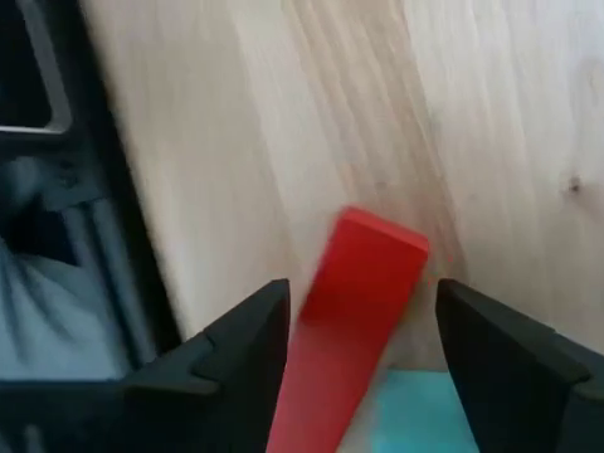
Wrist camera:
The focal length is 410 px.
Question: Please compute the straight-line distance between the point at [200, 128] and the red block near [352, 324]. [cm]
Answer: roughly 7.2cm

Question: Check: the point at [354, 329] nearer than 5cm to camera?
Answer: no

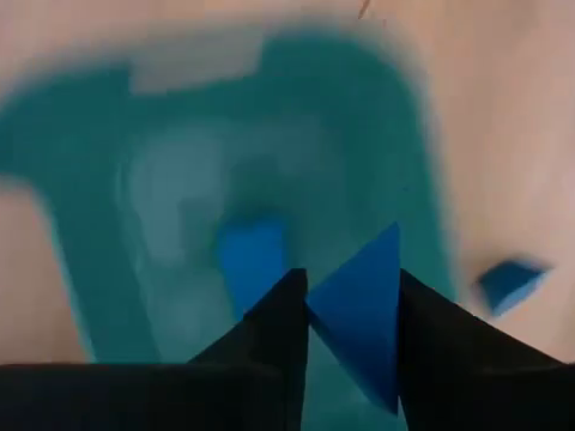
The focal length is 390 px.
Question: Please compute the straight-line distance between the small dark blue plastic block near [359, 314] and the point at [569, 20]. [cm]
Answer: roughly 31.9cm

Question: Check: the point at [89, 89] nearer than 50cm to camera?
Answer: yes

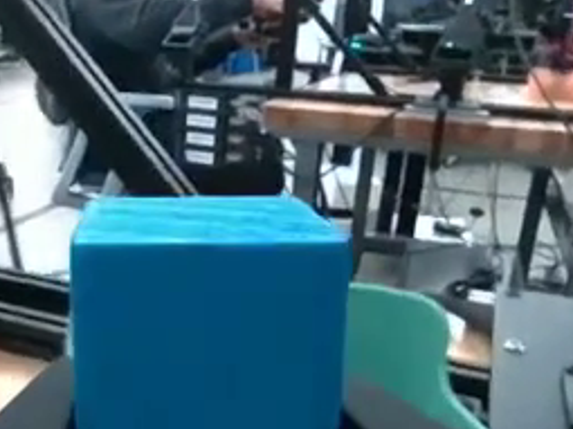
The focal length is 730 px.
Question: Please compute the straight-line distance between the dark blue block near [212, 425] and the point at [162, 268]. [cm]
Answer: roughly 1.9cm

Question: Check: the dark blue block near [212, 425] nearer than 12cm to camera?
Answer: yes

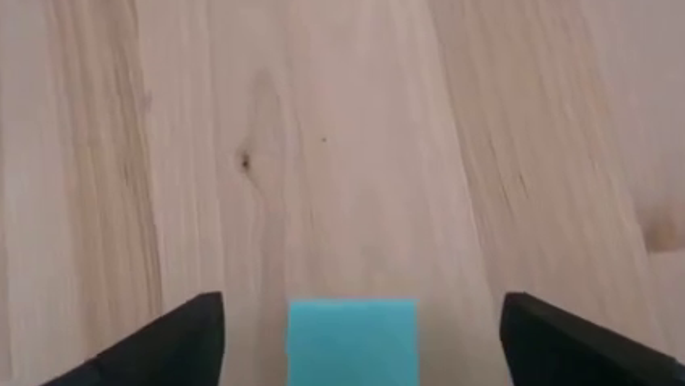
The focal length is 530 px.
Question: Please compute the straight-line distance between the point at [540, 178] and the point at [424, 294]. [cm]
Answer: roughly 4.9cm

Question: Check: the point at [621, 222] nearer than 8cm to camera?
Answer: no

